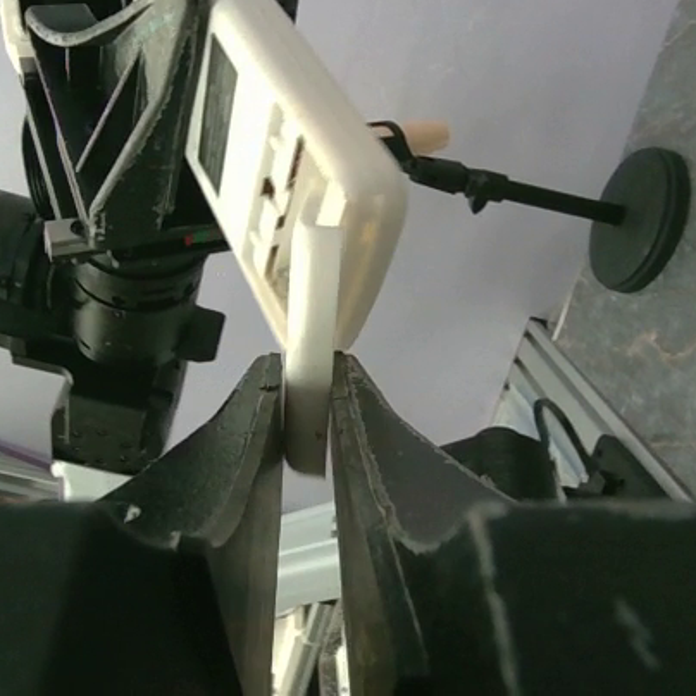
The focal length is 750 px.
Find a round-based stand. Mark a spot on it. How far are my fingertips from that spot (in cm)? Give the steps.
Where the fingertips would meet: at (306, 370), depth ≈ 14.9 cm
Round-based stand: at (648, 186), depth ≈ 55.3 cm
Forward = object depth − fingertip depth = 55.3 − 14.9 = 40.4 cm
Right of the fingertips ≈ 25.1 cm
Down from the fingertips ≈ -8.9 cm
Straight-line distance = √(forward² + right² + down²) = √(40.4² + 25.1² + (-8.9)²) = 48.4 cm
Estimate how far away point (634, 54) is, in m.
0.671
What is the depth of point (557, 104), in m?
0.685
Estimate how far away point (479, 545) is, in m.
0.036
